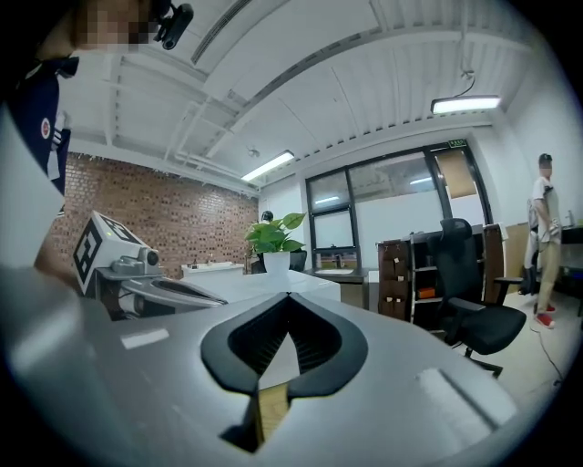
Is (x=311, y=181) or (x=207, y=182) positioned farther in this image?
(x=311, y=181)

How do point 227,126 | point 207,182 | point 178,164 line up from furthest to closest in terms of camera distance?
point 207,182
point 178,164
point 227,126

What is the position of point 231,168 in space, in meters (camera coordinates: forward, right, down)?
(2.846, -1.317, -1.373)

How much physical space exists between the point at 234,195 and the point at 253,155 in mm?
1363

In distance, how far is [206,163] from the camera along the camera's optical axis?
219.7cm

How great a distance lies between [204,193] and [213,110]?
158.3 cm

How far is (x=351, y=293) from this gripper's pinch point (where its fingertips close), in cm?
142.5

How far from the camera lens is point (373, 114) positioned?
1537mm

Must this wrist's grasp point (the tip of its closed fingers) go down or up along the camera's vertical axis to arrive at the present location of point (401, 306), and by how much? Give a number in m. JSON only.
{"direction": "down", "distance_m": 0.669}

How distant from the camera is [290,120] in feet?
5.787

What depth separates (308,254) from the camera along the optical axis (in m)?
2.808

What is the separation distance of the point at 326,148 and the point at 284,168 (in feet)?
3.449

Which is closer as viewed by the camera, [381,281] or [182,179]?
[381,281]

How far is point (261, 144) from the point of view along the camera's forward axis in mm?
2237

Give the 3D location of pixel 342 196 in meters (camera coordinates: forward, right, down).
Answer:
(2.640, 1.062, -0.653)

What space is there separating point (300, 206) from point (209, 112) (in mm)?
2276

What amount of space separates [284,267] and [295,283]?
0.320 feet

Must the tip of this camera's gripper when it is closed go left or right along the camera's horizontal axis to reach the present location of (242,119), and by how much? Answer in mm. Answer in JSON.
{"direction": "left", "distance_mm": 613}

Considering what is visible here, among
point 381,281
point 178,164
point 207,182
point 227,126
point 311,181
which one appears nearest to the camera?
point 381,281

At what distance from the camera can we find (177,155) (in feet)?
5.804

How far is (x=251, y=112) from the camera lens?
1395mm

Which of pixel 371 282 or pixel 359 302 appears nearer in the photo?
pixel 359 302

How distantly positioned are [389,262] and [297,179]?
2.479 meters

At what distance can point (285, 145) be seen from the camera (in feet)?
7.612

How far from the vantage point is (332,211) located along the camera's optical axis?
2.716 metres

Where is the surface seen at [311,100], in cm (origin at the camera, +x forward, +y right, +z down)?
(141.9, 27.5, -168.3)

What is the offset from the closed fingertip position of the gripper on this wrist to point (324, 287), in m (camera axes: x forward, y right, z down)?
(0.215, 0.093, 0.093)
